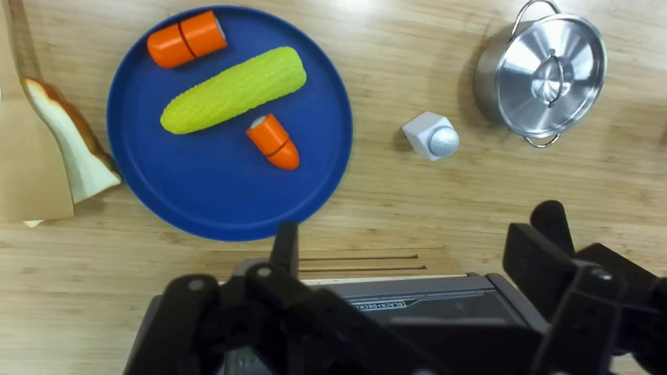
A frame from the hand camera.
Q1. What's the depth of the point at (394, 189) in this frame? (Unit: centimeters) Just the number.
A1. 46.5

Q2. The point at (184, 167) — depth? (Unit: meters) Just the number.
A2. 0.412

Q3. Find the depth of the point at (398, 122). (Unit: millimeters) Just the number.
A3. 435

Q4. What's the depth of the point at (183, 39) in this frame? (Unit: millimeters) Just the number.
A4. 341

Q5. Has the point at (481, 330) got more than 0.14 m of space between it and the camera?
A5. No

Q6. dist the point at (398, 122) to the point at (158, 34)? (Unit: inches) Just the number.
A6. 10.0

